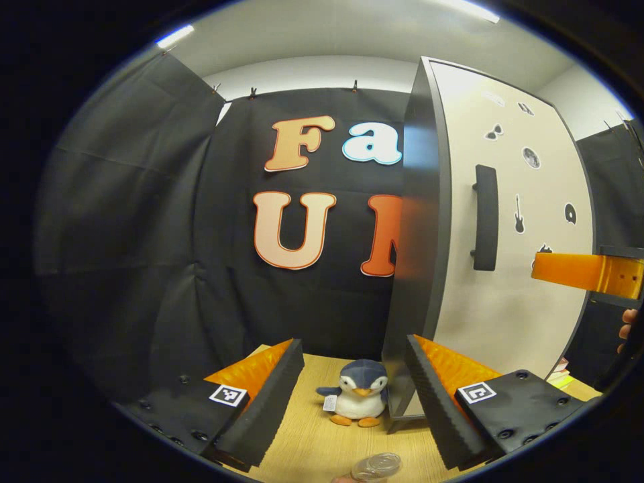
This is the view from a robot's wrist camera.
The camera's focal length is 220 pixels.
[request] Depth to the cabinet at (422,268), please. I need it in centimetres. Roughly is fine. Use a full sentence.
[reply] Looking through the camera, the cabinet at (422,268) is about 30 cm away.
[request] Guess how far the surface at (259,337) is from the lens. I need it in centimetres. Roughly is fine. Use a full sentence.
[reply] Measured from the camera, the surface at (259,337) is 80 cm away.
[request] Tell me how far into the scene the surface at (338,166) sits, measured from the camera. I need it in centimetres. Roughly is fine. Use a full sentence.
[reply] The estimated depth of the surface at (338,166) from the camera is 78 cm.
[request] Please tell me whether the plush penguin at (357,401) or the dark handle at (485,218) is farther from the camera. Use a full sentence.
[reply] Of the plush penguin at (357,401) and the dark handle at (485,218), the camera is farther from the plush penguin.
